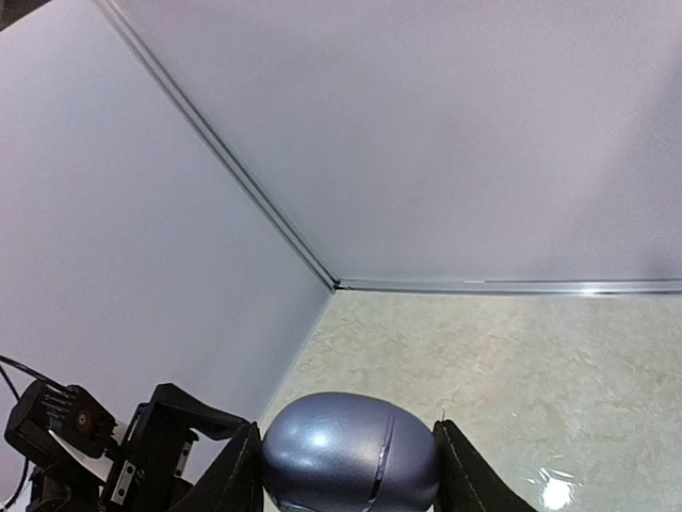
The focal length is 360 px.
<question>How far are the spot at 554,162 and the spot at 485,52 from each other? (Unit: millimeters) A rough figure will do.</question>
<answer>The 3D distance between the spot at 554,162 and the spot at 485,52 comes to 177 mm.</answer>
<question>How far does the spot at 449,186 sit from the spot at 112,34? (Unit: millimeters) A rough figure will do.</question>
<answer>The spot at 449,186 lies at a distance from the spot at 112,34 of about 709 mm.</answer>
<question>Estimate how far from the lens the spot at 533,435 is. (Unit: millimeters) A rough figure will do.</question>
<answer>The distance between the lens and the spot at 533,435 is 424 mm.</answer>
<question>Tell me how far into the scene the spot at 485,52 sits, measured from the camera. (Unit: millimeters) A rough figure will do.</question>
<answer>The depth at the spot at 485,52 is 363 mm.</answer>
